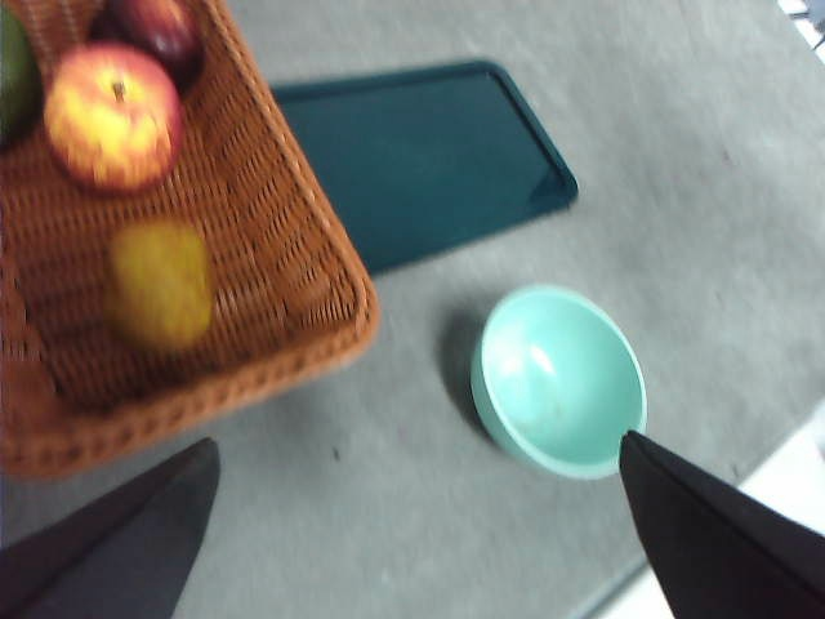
Tell me which is closer to the gripper: the wicker basket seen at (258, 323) or the flat dark teal tray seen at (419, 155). -> Go with the wicker basket.
what's the in-plane offset to the red-yellow apple from the tool tip's line
(in cm) -> Jog 15.9 centimeters to the left and 6.0 centimeters up.
Which is nearer the gripper: the golden fruit, or the bowl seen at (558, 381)? -> Closest is the golden fruit.
How far in front of the end effector tip, along its axis, is the red-yellow apple? (in cm) -> I'd say 21.0 centimeters.
